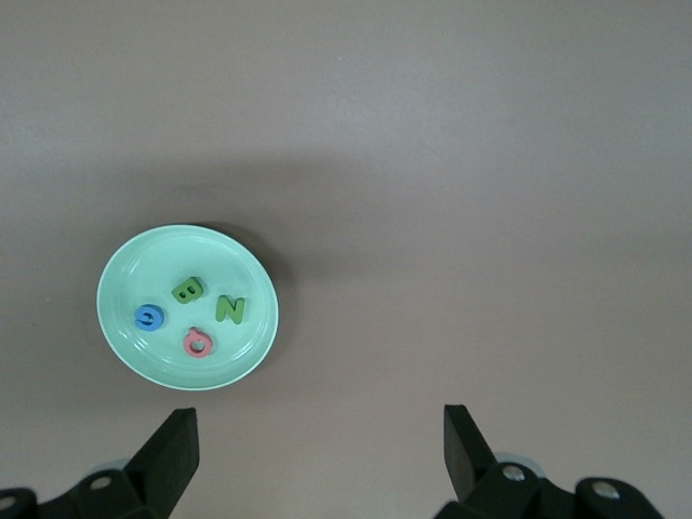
Q1. Tell me the width of the green plate at (x=169, y=254) in the real world. Tell me briefly.
A1. Approximately 196 millimetres.

Q2. Could you work out the distance between the small green lower-case letter at (x=224, y=307) and the green plate at (x=169, y=254)? Answer in a sentence.
A2. My estimate is 85 millimetres.

Q3. Camera-to-small green lower-case letter at (x=224, y=307) range? Answer in a sentence.
A3. I'd say 482 millimetres.

